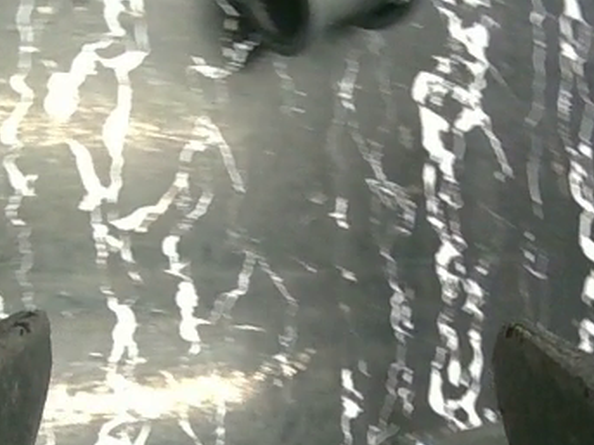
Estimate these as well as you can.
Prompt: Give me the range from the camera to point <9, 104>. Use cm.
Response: 32.2 cm

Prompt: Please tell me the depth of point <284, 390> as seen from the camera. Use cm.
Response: 39.3 cm

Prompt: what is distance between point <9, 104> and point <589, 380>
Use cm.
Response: 28.2 cm

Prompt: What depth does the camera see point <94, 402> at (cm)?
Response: 33.8 cm

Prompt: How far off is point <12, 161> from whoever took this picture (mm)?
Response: 322 mm

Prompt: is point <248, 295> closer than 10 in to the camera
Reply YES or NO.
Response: NO

